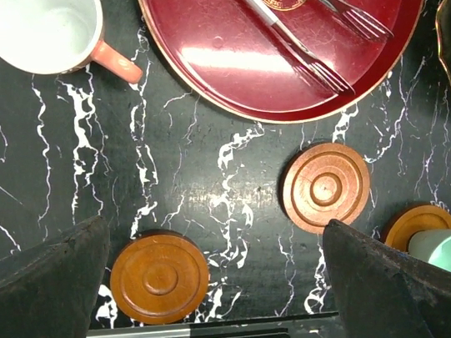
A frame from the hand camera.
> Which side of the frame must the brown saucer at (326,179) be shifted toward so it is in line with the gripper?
left
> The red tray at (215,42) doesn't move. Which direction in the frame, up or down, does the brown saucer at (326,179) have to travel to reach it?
up
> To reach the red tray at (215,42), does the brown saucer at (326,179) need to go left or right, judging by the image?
left
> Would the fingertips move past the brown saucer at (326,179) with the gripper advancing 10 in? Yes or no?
yes
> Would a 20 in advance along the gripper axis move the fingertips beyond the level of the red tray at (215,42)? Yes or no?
yes
